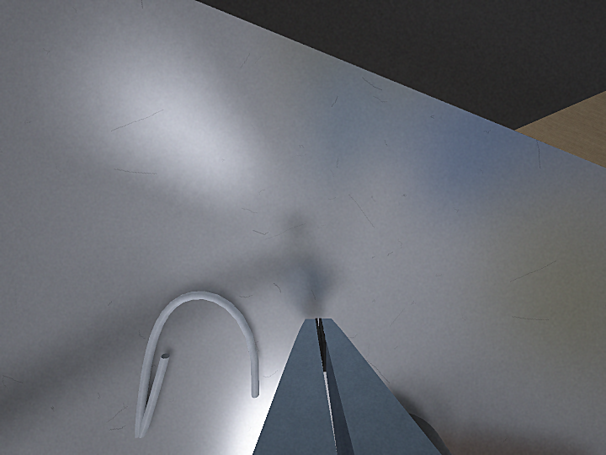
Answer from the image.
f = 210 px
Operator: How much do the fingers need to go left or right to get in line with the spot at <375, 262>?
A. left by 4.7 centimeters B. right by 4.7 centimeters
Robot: B
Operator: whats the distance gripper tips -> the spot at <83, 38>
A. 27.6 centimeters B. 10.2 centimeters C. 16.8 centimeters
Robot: A
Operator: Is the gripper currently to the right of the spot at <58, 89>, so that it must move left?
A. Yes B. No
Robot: A
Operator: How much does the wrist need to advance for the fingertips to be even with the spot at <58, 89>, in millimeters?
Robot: 18 millimeters
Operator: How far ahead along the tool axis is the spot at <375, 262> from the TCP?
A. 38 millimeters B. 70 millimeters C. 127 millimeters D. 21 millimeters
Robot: D
